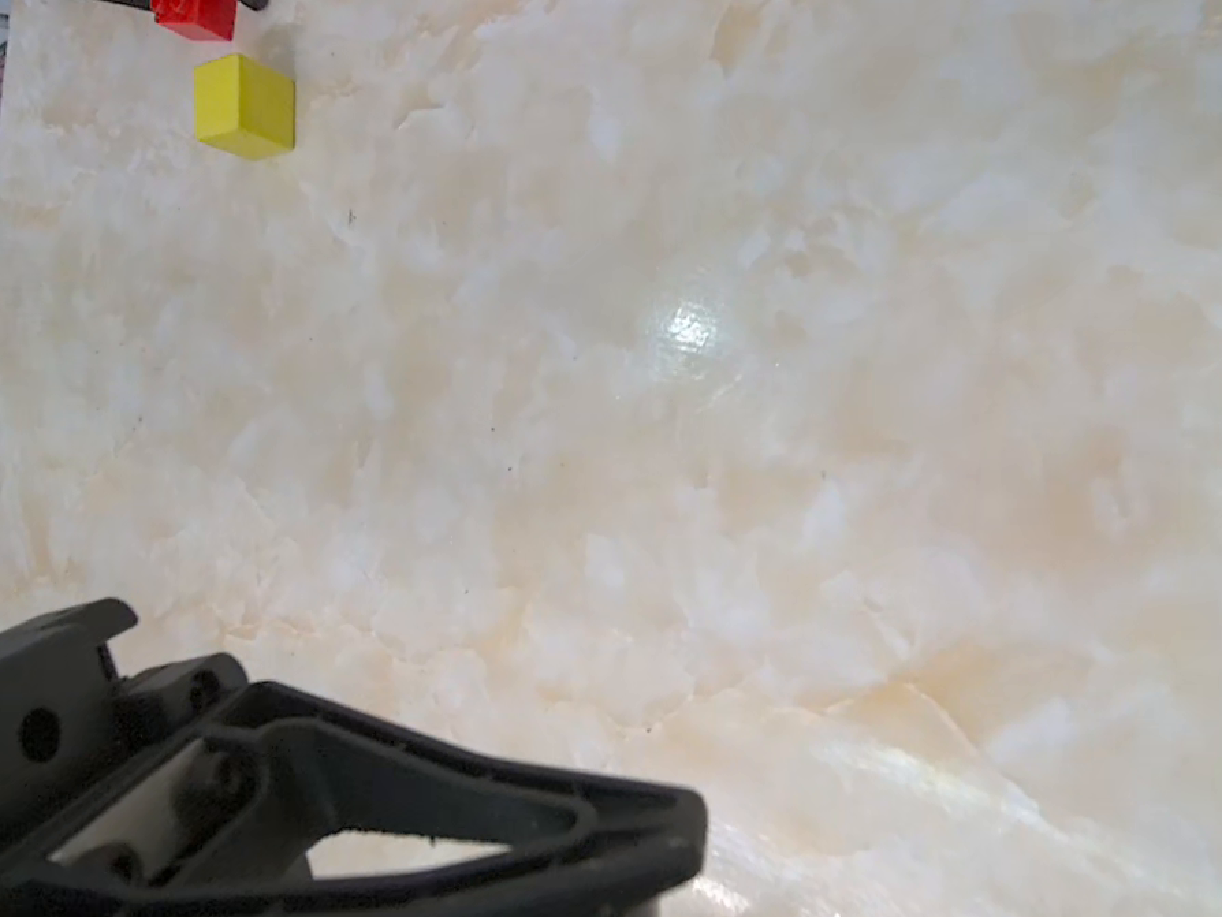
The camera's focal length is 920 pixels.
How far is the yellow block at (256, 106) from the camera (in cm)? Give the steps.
Physical size ≈ 4.0 cm
Edge pixels: (194, 106), (294, 106)
Size in pixels = 294 - 194 = 100 px
Depth = focal length · physical size / size in pixels = 920 · 4.0 / 100 = 36.8 cm
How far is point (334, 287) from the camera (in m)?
0.391
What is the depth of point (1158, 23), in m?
0.234
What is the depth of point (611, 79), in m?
0.318
